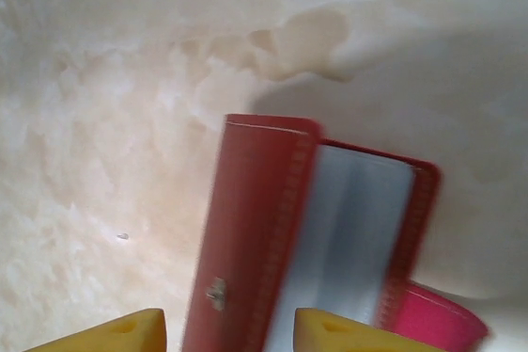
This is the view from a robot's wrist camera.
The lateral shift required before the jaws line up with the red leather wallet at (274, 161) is 12 mm to the right.
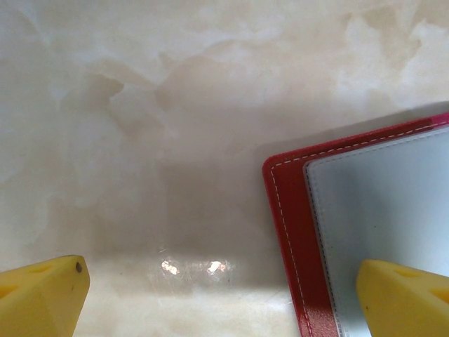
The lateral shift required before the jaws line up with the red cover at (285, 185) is 23 mm to the right.
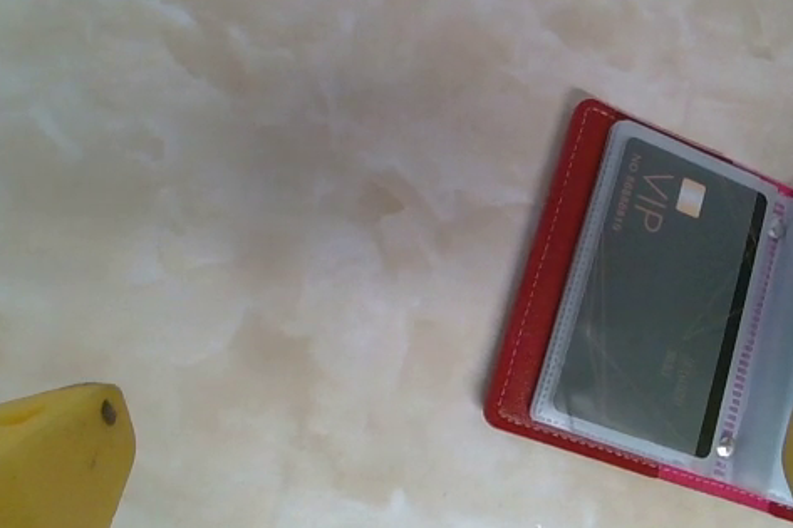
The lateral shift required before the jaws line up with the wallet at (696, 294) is 73 mm to the right.
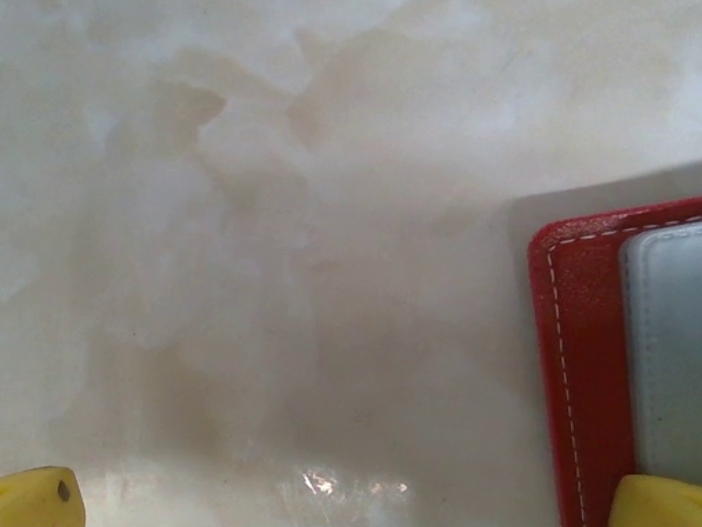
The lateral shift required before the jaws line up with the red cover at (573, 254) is 38 mm to the right.
